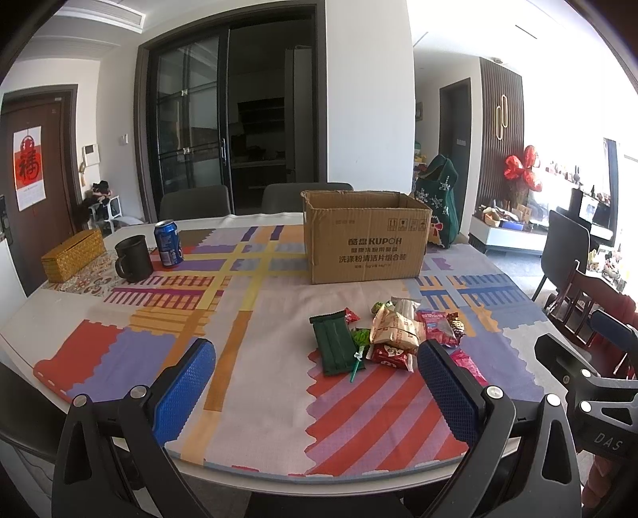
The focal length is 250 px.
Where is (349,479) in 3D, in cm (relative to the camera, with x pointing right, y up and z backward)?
(3.0, -18.9, -16.1)

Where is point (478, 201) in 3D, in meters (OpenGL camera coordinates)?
(1.815, 0.780, -2.230)

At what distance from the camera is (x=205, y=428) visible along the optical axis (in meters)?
0.205

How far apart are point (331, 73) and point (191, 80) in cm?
107.8

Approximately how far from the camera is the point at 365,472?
0.167 meters

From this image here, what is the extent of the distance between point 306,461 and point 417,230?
1.328ft

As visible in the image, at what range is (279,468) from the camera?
17.3cm

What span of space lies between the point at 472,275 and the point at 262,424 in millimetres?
521

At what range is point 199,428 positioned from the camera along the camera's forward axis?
0.203 meters

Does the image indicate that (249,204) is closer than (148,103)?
No

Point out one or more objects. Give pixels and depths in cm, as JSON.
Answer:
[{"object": "mug", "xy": [134, 259], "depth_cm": 45.8}, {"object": "tabletop", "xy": [259, 359], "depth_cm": 30.3}, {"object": "box", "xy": [365, 235], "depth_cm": 42.1}, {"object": "can", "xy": [168, 243], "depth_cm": 50.9}]

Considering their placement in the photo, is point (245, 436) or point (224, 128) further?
point (224, 128)

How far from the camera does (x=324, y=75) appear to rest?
3.946 feet

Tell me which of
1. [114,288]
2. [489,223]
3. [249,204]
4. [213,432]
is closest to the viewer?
[213,432]

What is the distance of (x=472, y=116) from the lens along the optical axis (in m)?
1.958

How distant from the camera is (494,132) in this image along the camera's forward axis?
1.797m

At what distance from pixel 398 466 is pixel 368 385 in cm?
11.1

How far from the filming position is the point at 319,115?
1349 millimetres
